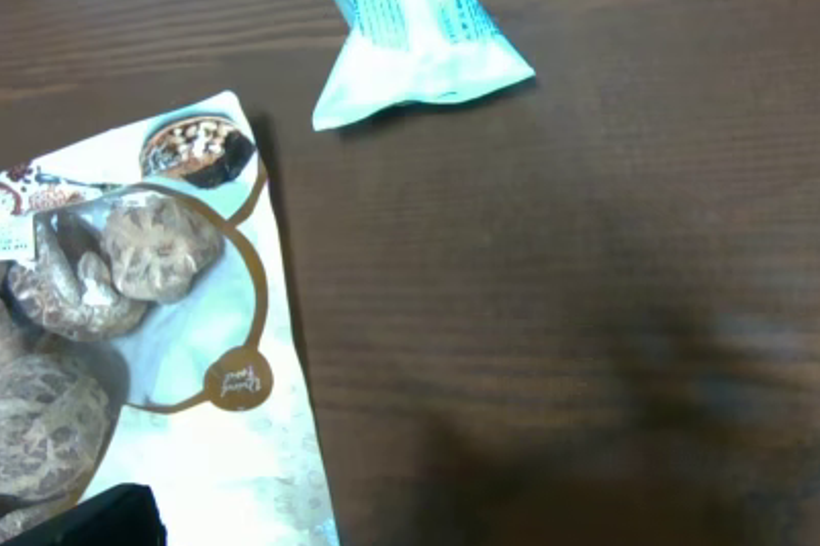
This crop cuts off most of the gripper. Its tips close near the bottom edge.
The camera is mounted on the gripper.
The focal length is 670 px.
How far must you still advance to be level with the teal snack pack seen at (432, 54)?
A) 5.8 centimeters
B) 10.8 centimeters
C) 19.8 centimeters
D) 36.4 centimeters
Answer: C
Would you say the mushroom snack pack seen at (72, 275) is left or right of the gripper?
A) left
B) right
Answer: A
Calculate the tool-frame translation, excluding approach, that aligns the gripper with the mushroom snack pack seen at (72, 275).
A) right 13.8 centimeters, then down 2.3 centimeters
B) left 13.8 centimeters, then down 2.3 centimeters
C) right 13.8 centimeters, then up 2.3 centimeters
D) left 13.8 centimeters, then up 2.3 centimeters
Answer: B
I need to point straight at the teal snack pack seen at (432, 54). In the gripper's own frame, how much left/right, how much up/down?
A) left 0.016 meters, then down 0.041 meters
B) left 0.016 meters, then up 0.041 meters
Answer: B
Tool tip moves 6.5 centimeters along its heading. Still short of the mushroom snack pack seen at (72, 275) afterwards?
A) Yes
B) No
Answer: A
